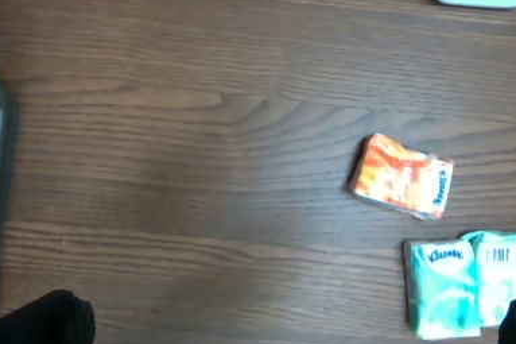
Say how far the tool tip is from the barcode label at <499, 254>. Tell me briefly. 12.3 inches from the fingertips.
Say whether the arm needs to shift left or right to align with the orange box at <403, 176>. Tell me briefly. Right, I think.
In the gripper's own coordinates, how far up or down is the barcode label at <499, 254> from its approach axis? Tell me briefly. It's 5.9 inches down in the gripper's frame.
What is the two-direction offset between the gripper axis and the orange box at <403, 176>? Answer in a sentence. It's 3.5 inches right and 3.6 inches down in the gripper's frame.
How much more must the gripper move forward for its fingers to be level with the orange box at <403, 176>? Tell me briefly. The orange box at <403, 176>: 9.4 inches.
